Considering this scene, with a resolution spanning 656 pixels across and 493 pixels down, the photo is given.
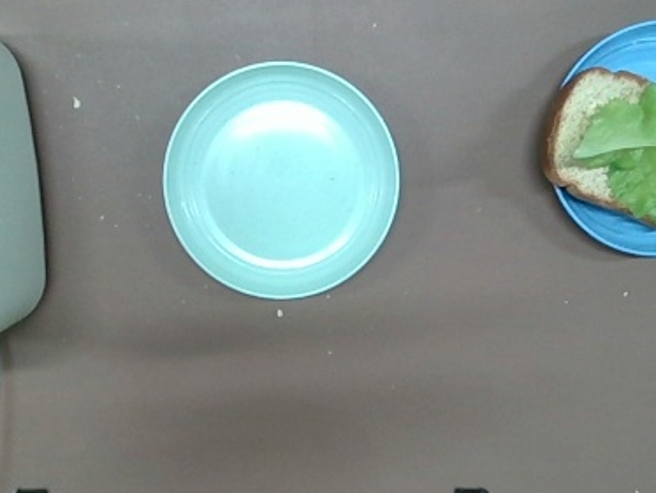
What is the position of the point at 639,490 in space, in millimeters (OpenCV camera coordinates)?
(293, 230, 652)

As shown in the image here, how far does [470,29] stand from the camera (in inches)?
23.00

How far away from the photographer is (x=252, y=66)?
552 millimetres

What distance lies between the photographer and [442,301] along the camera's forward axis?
616 mm

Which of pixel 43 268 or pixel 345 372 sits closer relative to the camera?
pixel 43 268

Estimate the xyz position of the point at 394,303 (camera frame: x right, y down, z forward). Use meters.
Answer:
(0.059, 0.051, 0.613)

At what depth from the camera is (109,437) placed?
0.616 m

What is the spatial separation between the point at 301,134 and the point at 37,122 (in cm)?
22.7

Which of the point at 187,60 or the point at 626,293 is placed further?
the point at 626,293

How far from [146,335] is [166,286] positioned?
4.9cm

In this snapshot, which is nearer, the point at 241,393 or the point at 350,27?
the point at 350,27

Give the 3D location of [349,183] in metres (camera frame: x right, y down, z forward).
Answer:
(0.017, -0.053, 0.586)

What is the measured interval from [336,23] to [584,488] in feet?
1.582

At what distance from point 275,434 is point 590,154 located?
1.192 feet

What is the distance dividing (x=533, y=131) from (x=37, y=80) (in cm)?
42.9

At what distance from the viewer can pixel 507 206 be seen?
0.608 metres

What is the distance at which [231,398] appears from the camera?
0.617 meters

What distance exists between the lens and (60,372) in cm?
60.5

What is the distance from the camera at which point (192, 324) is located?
0.606 meters

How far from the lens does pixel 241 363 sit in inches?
24.14

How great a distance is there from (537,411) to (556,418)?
0.020 m
